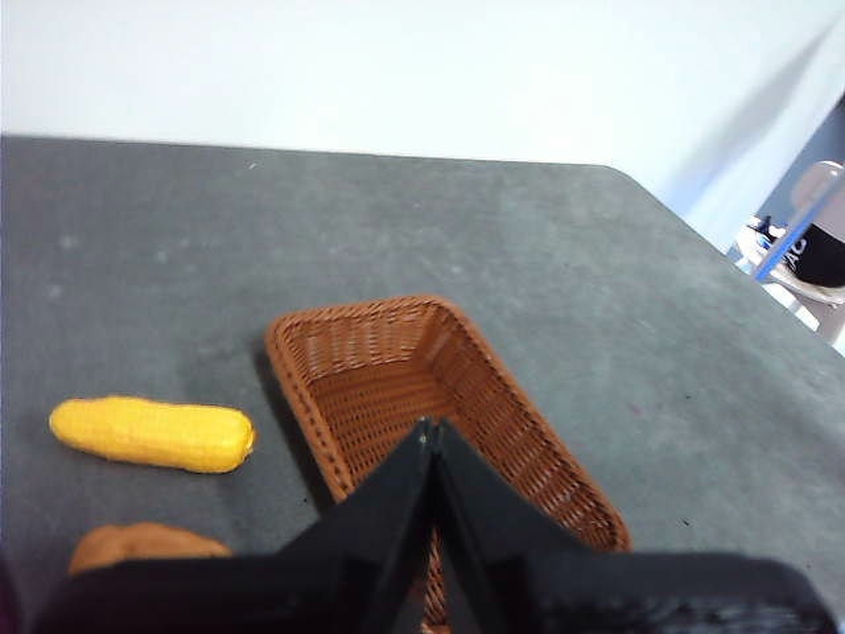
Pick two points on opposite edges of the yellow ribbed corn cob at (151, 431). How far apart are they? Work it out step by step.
Physical span ≈ 4.3 cm
Endpoints: (148, 464), (154, 402)
Span in the image = √((154 - 148)² + (464 - 402)²) = 62 px
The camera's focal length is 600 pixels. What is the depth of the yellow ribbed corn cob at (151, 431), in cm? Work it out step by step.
Distance = focal length · physical span / span in the image = 600 · 4.3 / 62 = 41.6 cm
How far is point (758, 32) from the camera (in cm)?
113.2
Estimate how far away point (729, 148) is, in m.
1.381
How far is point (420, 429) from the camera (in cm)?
12.3
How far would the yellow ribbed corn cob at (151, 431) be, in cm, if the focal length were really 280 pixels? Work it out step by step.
Distance = focal length · physical span / span in the image = 280 · 4.3 / 62 = 19.4 cm
